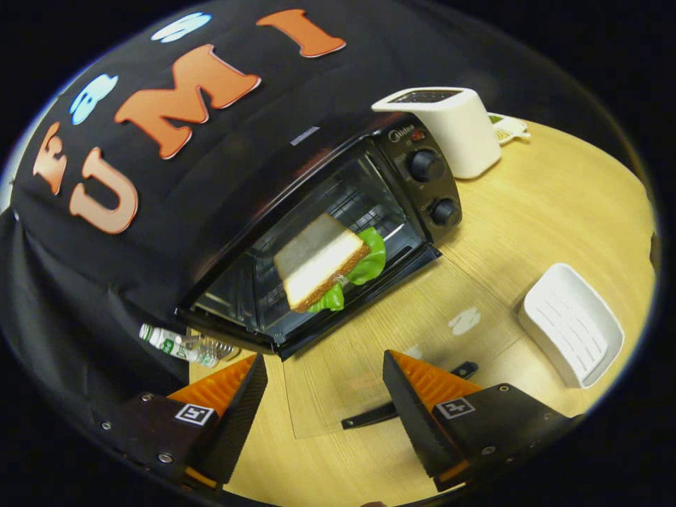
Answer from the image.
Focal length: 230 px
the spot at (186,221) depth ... 590 mm
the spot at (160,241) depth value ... 594 mm
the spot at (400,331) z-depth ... 252 mm
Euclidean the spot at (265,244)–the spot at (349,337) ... 235 mm
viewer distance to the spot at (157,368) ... 548 mm
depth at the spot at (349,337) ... 281 mm
